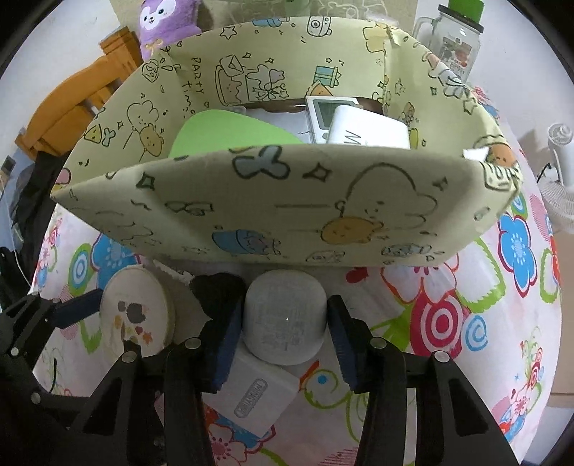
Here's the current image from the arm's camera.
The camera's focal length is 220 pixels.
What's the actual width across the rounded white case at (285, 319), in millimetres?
42 mm
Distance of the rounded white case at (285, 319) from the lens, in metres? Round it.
Around 0.11 m.
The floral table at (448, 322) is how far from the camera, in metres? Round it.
About 0.11 m.
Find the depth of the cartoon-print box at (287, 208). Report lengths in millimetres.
It's 58 mm away.
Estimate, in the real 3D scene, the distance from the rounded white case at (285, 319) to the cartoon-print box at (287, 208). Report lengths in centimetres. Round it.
roughly 7 cm
